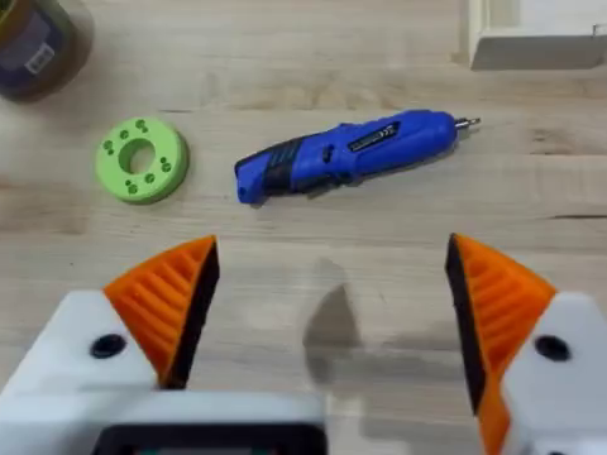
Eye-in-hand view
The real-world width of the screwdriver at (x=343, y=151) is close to 51mm.
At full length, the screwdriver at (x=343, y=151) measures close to 230mm.
